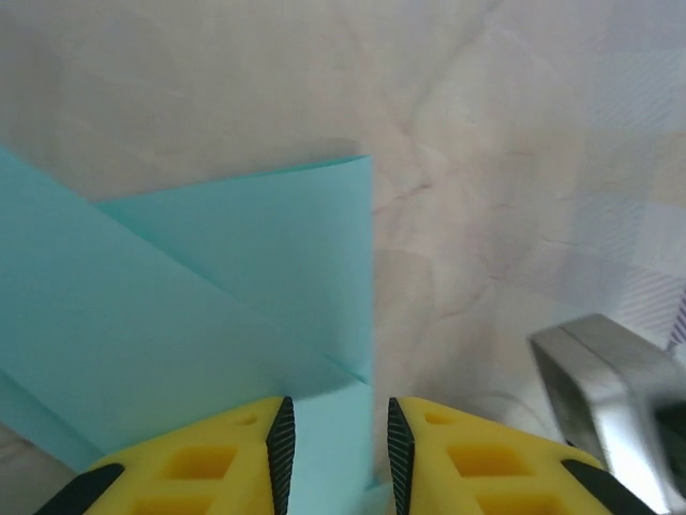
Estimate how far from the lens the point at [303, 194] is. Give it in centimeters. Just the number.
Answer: 8.5
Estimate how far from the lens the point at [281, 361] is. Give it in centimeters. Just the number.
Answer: 9.2
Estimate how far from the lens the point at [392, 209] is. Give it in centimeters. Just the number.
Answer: 10.4
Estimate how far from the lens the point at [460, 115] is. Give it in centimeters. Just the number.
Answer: 11.2
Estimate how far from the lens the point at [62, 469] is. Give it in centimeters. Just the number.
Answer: 6.8
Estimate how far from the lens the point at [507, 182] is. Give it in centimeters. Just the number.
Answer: 13.9
